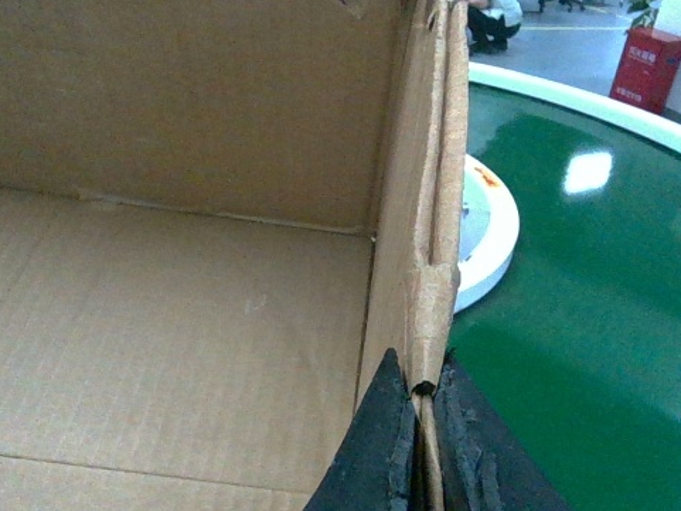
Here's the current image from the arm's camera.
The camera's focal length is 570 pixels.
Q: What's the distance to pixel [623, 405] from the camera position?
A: Looks like 55 centimeters.
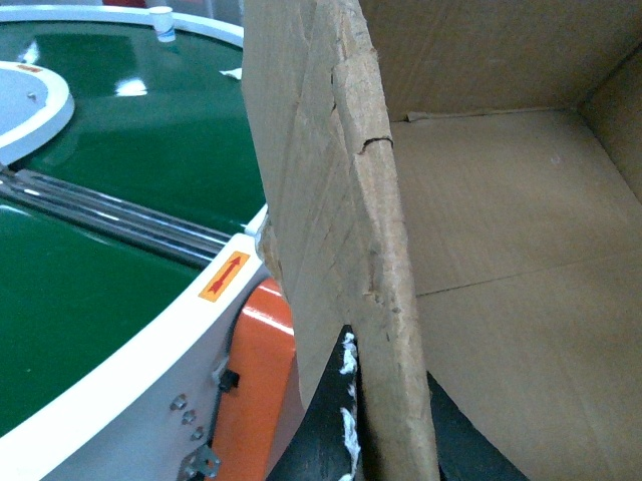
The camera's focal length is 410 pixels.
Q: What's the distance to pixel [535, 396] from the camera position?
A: Looks like 25 centimeters.
